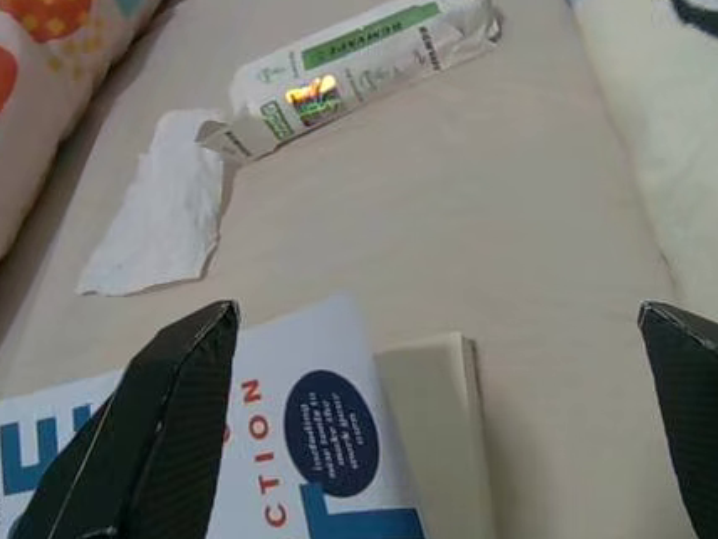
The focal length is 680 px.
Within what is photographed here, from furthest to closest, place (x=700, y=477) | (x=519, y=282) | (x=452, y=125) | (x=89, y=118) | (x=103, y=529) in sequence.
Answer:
(x=89, y=118)
(x=452, y=125)
(x=519, y=282)
(x=700, y=477)
(x=103, y=529)

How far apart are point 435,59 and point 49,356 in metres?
0.249

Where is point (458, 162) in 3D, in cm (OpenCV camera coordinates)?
(4.4, -4.7, 29.6)

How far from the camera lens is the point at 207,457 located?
0.094 metres

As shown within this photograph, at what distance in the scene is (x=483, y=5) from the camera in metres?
0.326

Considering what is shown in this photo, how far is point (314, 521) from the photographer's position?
174mm

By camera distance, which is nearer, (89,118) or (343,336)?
(343,336)

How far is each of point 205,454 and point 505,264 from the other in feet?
0.583

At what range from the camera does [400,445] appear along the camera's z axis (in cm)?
17.0

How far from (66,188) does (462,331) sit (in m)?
0.314

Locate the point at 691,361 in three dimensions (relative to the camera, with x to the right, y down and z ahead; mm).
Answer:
(47, 13, 95)

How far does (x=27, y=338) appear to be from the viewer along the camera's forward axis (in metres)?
0.374

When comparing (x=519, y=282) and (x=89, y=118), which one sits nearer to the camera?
(x=519, y=282)

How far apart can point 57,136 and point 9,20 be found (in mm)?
74

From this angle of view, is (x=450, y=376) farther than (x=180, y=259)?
No

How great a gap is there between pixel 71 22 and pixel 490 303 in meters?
0.348

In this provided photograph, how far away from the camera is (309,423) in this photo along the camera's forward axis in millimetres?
178

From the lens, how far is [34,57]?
0.415 m

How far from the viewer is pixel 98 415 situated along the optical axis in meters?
0.080

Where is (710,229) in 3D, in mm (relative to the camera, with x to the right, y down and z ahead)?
(115, -13, 218)

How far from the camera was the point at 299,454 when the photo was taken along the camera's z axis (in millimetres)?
179

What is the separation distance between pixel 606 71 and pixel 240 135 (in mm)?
184

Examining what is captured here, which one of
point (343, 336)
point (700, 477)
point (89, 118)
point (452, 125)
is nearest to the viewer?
point (700, 477)
